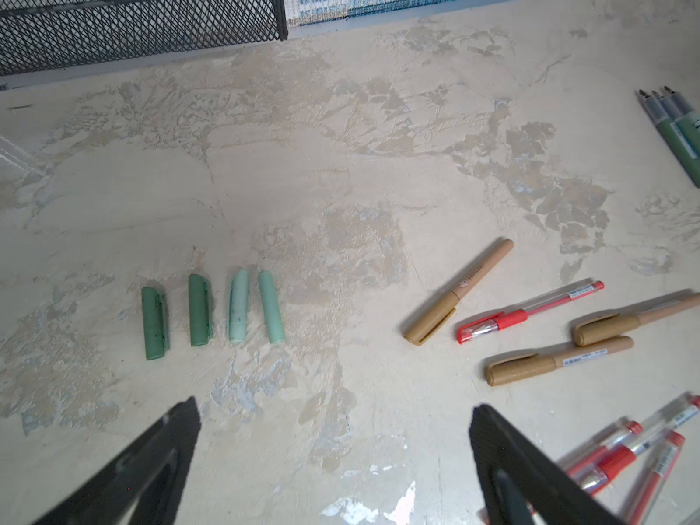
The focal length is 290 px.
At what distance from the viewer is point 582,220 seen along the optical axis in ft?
1.027

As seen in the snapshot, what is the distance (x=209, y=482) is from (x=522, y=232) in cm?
34.4

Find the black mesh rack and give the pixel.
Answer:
[112,36]

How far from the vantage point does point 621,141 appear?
1.129ft

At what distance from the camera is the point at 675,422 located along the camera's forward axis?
265 mm

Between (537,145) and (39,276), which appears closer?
(39,276)

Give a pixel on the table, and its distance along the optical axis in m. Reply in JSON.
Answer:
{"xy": [340, 158], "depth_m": 0.307}

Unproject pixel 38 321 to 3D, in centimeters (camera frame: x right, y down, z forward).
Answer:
(-27.1, 4.8, 24.0)

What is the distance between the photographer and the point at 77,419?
0.225 metres

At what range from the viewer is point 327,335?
26.0 centimetres

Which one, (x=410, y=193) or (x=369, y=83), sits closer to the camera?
(x=410, y=193)

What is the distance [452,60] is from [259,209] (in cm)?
28.7

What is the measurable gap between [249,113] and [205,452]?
0.996 feet

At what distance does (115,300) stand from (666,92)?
637 mm

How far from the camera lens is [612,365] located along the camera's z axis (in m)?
0.277

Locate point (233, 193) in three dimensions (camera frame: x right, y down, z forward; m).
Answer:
(-0.117, -0.065, 0.286)

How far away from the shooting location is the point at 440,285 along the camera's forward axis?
28.1cm

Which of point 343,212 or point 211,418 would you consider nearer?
point 211,418

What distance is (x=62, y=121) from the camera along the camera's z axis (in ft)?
0.955
